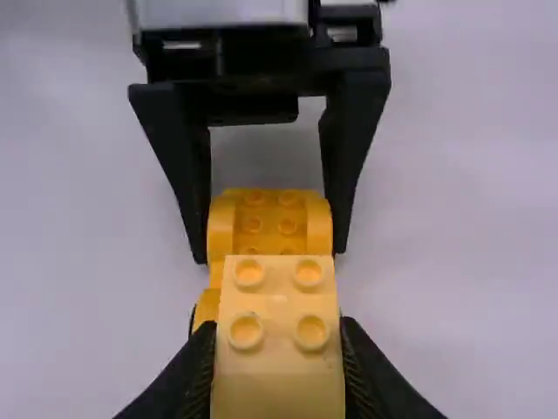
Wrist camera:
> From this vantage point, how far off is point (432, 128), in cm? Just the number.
23.1
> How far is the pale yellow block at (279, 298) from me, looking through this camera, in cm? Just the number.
9.2
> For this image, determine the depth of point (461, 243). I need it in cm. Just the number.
18.3
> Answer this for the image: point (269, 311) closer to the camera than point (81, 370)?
yep
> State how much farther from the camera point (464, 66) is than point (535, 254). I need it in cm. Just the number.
9.0
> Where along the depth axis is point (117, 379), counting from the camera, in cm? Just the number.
14.2
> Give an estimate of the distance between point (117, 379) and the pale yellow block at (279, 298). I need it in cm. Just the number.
9.6
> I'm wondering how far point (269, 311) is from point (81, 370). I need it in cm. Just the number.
10.5
